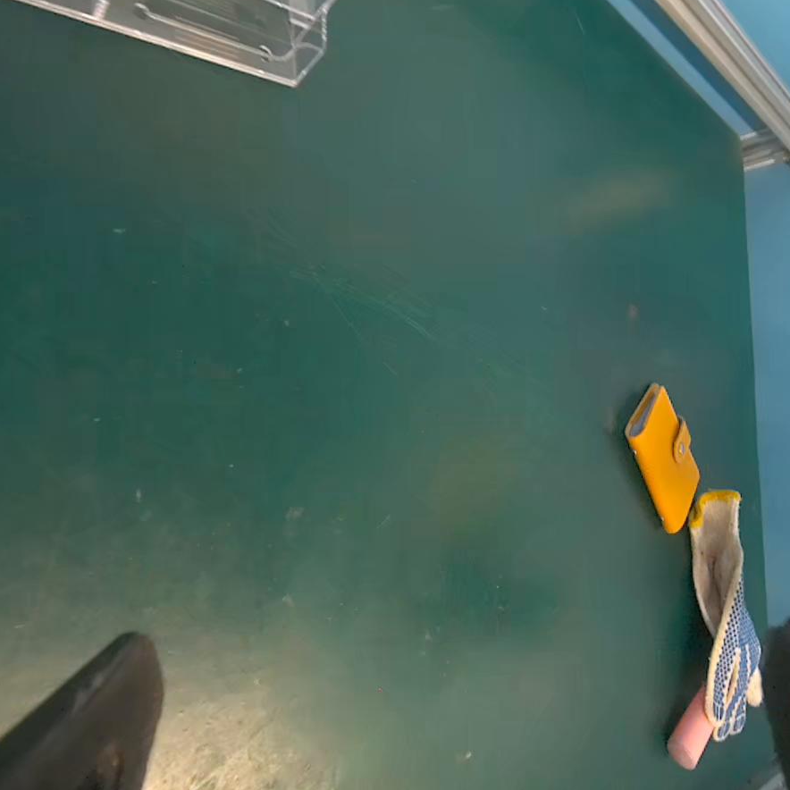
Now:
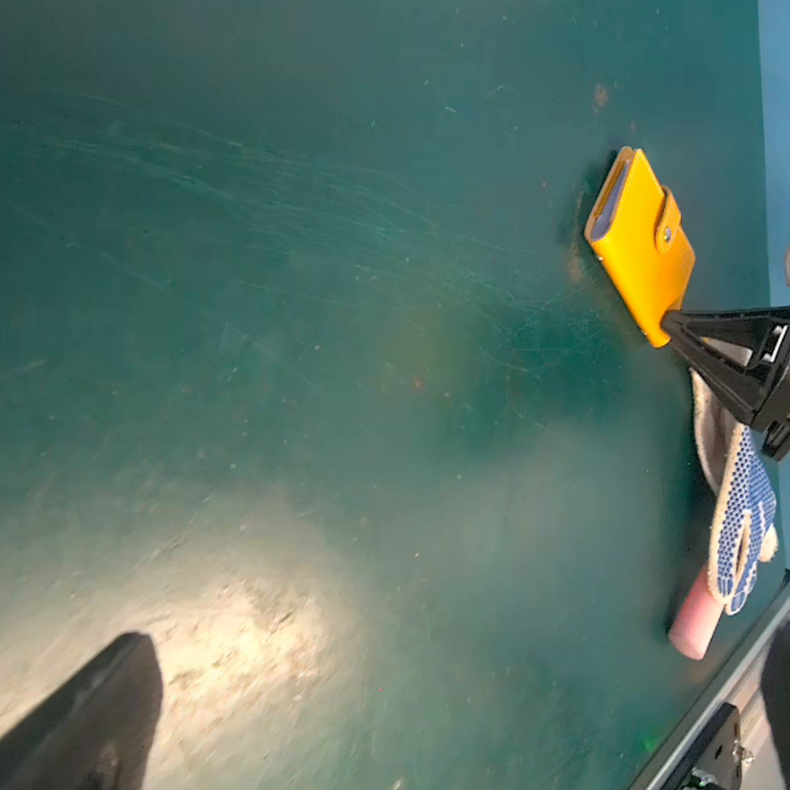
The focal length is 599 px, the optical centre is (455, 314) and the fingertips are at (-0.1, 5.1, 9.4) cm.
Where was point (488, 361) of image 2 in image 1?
[535, 505]
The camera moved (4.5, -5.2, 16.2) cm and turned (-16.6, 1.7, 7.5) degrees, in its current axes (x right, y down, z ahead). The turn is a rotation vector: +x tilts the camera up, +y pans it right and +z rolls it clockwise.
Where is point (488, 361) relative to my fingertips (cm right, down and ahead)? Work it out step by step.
Match in image 1: (535, 505)
Lens distortion: small, but non-square pixels can throw off triangulation
Depth by eye: about 29.9 cm
Right of the camera: about 1.6 cm
Down from the camera: about 2.2 cm
Offset = (right, down, depth) - fingertips = (1.6, 2.2, 29.9) - (-0.1, 5.1, 9.4) = (1.7, -2.9, 20.5) cm
Would closing now pinch that exact spot? no
